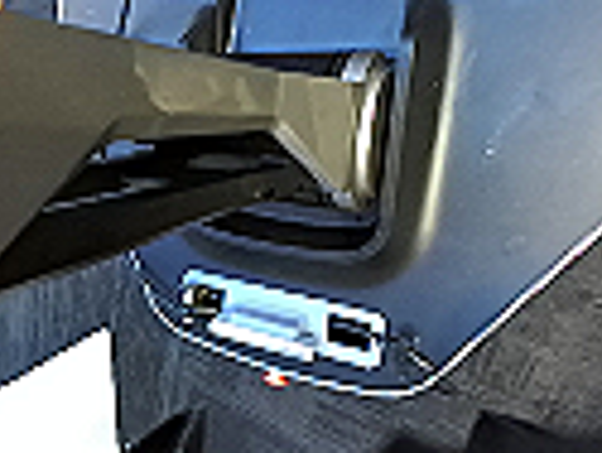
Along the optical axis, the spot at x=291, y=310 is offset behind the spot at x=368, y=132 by 12 cm.
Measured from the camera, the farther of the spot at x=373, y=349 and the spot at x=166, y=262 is the spot at x=166, y=262.
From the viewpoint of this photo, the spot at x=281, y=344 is 43 cm away.
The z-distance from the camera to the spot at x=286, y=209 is 44 cm.
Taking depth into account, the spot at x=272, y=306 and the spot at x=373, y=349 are 11 cm apart.
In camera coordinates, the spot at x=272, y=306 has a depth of 45 cm.
